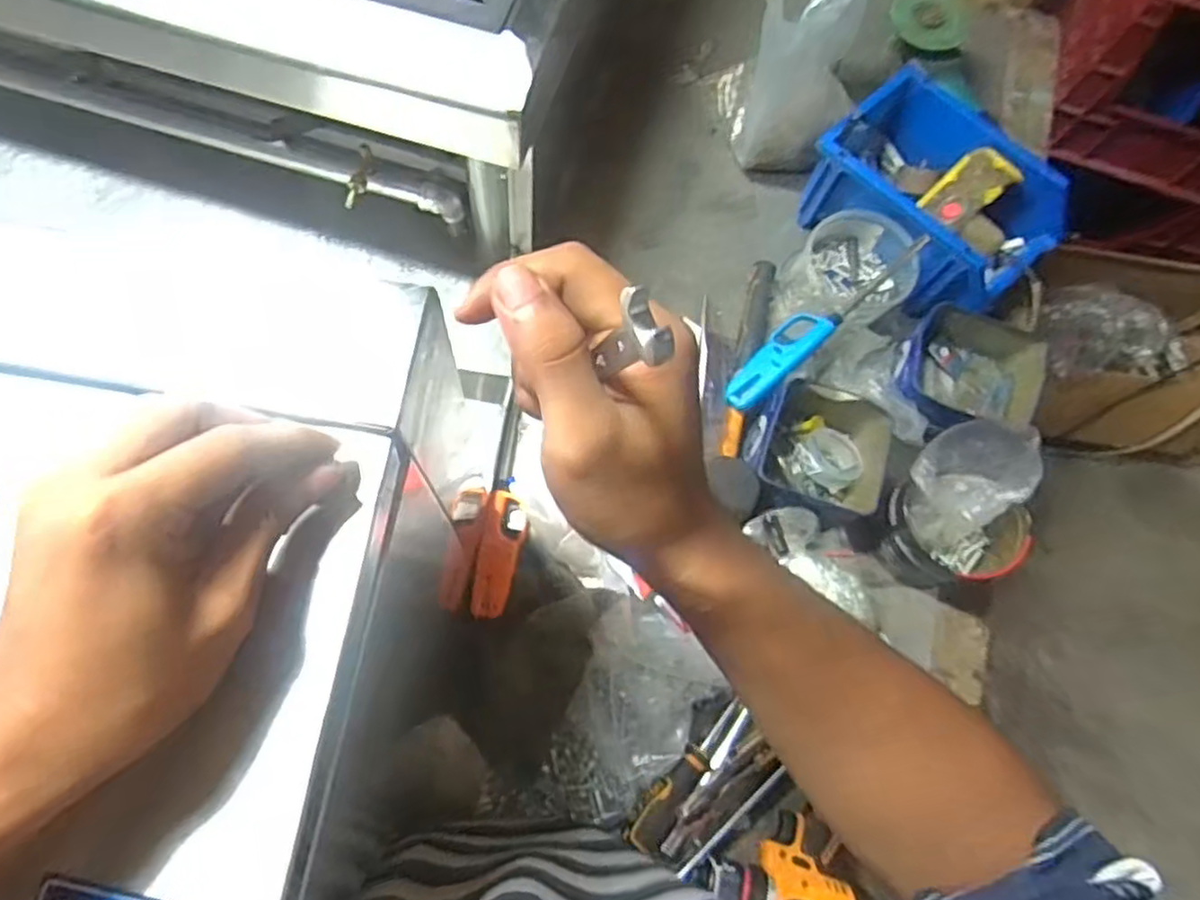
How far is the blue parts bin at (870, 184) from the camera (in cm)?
79.4
